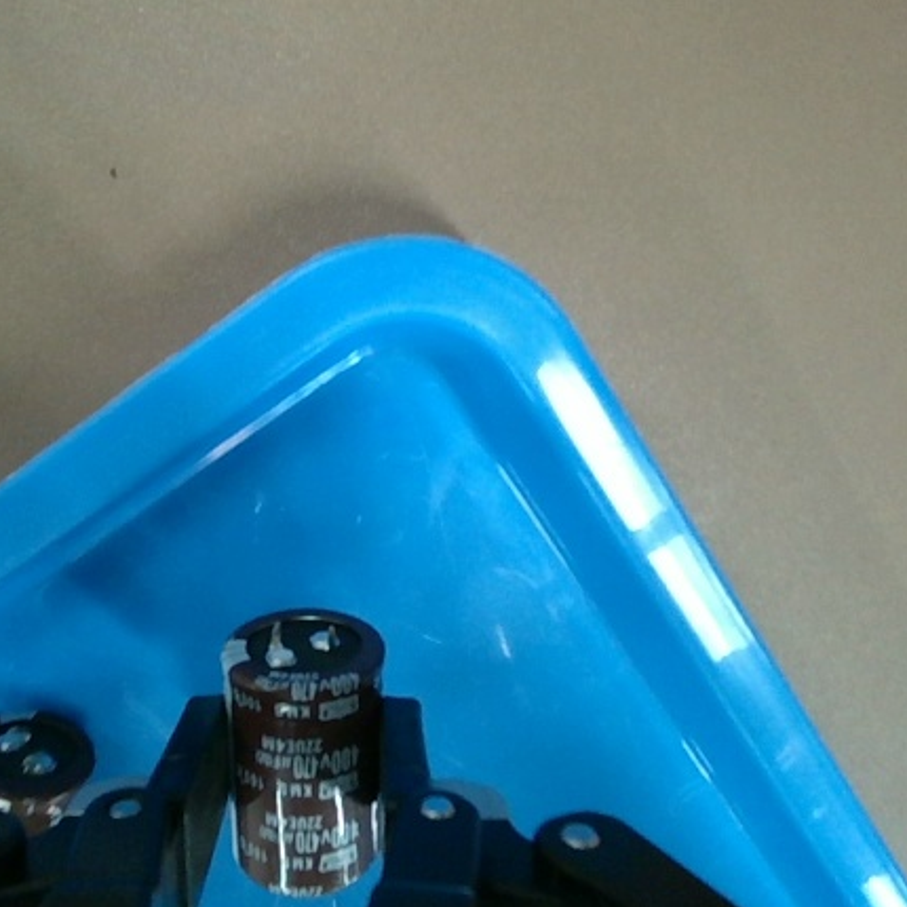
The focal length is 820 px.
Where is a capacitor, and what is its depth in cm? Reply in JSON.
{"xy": [302, 751], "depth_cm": 13.7}
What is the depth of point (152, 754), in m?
0.198
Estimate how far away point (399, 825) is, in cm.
11.4
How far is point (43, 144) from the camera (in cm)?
15.8
